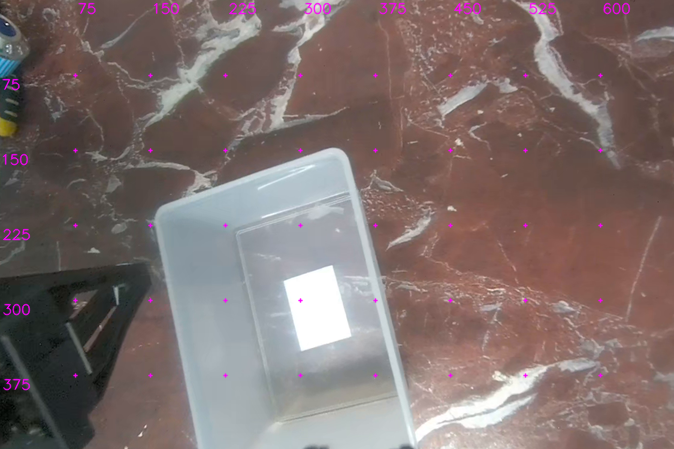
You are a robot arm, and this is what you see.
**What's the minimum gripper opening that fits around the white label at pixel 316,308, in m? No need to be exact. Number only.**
0.04

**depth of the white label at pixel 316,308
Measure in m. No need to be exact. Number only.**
0.27

